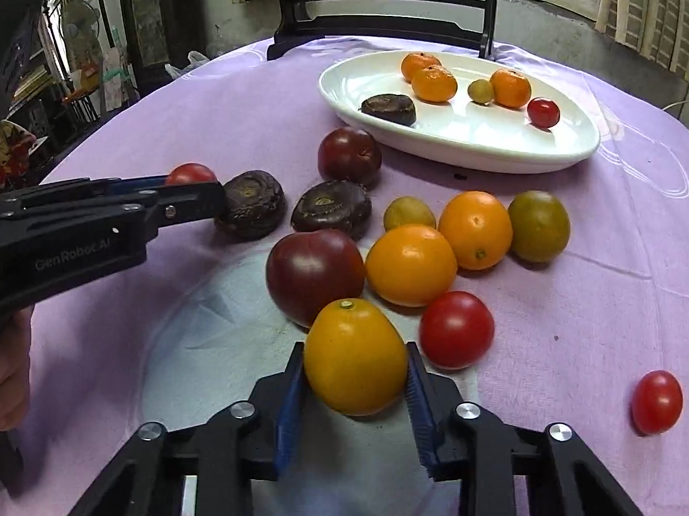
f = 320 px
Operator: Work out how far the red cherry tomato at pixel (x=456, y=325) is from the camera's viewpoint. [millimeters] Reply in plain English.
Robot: The camera sees the red cherry tomato at pixel (x=456, y=325) at a depth of 109 mm.
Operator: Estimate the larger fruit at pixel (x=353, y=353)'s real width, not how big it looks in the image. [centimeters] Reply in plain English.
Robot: The true width of the larger fruit at pixel (x=353, y=353) is 3.4 cm.
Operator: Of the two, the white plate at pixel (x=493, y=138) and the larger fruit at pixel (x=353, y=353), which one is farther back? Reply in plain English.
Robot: For the white plate at pixel (x=493, y=138) versus the larger fruit at pixel (x=353, y=353), the deeper object is the white plate.
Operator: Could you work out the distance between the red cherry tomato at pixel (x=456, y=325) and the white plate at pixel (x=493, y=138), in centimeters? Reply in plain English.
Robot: As the crow flies, the red cherry tomato at pixel (x=456, y=325) to the white plate at pixel (x=493, y=138) is 18.6 cm.
